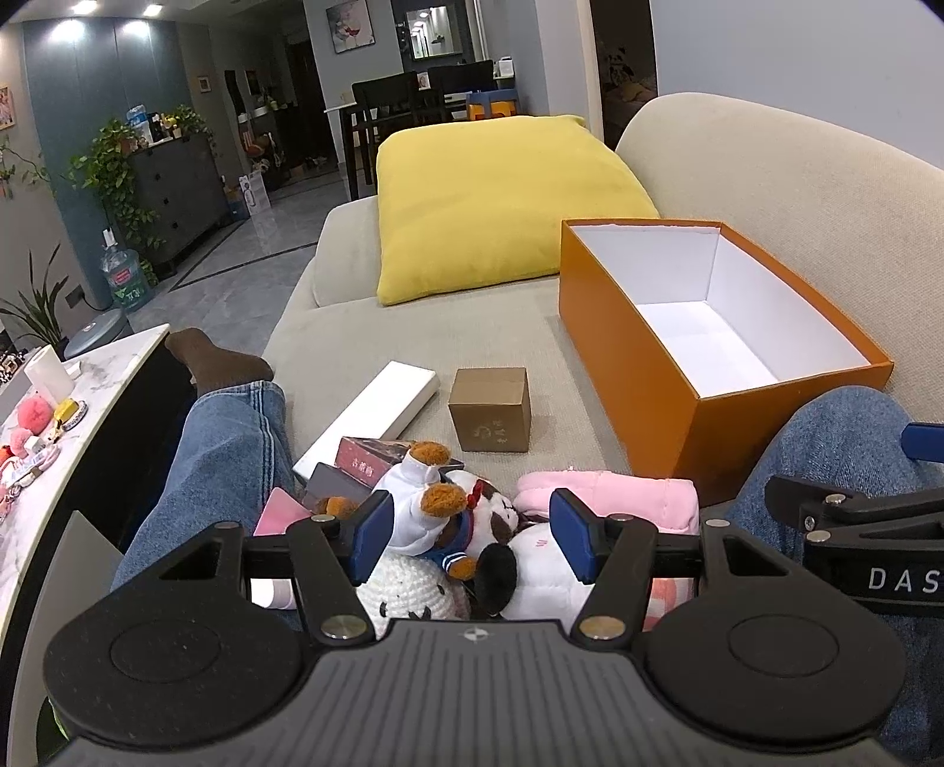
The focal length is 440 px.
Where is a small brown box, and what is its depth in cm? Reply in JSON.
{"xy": [489, 403], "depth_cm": 37.0}
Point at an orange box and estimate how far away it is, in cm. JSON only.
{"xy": [700, 342], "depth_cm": 49.5}
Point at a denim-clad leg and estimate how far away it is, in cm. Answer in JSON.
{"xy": [230, 459], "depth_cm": 33.8}
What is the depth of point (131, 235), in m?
2.561
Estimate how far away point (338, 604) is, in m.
0.065
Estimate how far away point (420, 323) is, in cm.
60.1
